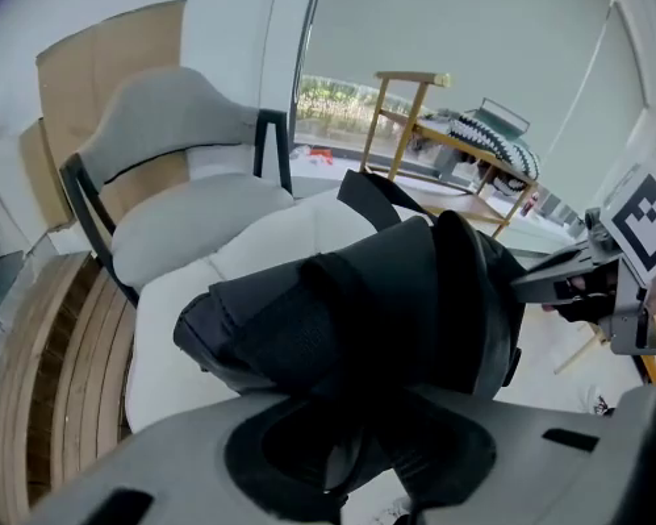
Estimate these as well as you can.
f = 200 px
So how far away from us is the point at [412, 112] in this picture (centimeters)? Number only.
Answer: 38.7
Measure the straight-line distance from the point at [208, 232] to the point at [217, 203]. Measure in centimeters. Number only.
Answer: 11.2
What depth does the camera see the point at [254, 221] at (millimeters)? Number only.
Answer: 417
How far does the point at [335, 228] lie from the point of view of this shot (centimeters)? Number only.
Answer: 48.2
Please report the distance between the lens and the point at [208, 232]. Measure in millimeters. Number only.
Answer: 379
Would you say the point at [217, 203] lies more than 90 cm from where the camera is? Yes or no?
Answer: no
